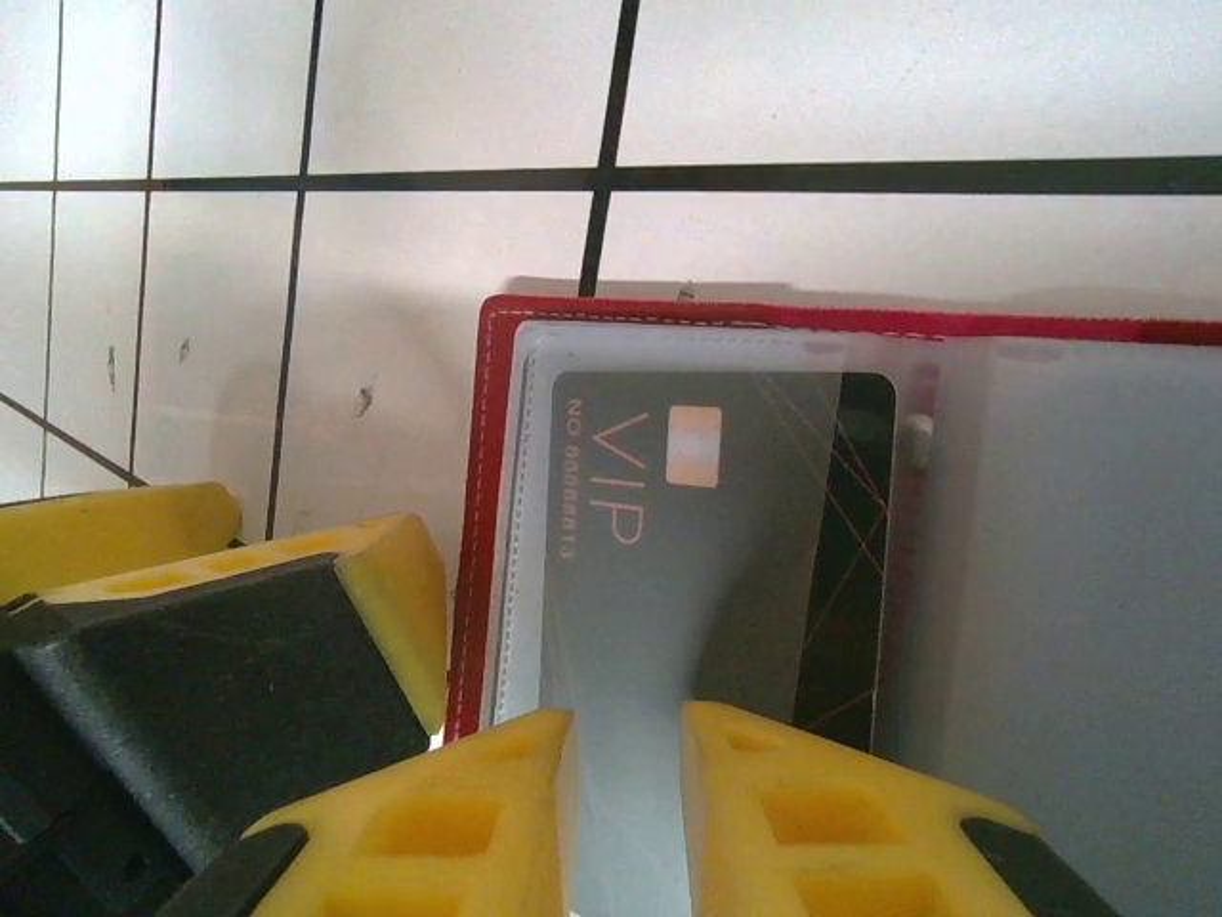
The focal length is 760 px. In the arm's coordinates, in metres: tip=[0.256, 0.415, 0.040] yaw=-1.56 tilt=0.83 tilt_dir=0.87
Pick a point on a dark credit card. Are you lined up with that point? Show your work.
Dark credit card: pixel (669, 514)
Going straight down, the gripper lands at: (738, 698)
Error right in the image ≈ -0.002 m
Error up in the image ≈ 0.028 m
Image right, in the arm's axes = (cos(yaw), sin(yaw)) = (cos(-1.56), sin(-1.56)) = (0.011, -1.000)
Image up, in the arm's axes = (-sin(yaw), cos(yaw)) = (1.000, 0.011)
Move = error right × image right + error up × image up = -0.002 × (0.011, -1.000) + 0.028 × (1.000, 0.011) = (0.028, 0.002) m
New position = tip + move = (0.256, 0.415) + (0.028, 0.002) = (0.284, 0.417) m
Length of the move = √(0.028² + 0.002²) = 0.028 m
Lined up (within 0.02 m)? 0.028 ≥ 0.02, so no
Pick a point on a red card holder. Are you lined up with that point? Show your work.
Red card holder: pixel (491, 493)
Going straight down, the gripper lands at: (738, 698)
Error right in the image ≈ -0.045 m
Error up in the image ≈ 0.031 m
Image right, in the arm's axes = (cos(yaw), sin(yaw)) = (cos(-1.56), sin(-1.56)) = (0.011, -1.000)
Image up, in the arm's axes = (-sin(yaw), cos(yaw)) = (1.000, 0.011)
Move = error right × image right + error up × image up = -0.045 × (0.011, -1.000) + 0.031 × (1.000, 0.011) = (0.031, 0.045) m
New position = tip + move = (0.256, 0.415) + (0.031, 0.045) = (0.287, 0.460) m
Length of the move = √(0.031² + 0.045²) = 0.055 m
Lined up (within 0.02 m)? 0.055 ≥ 0.02, so no
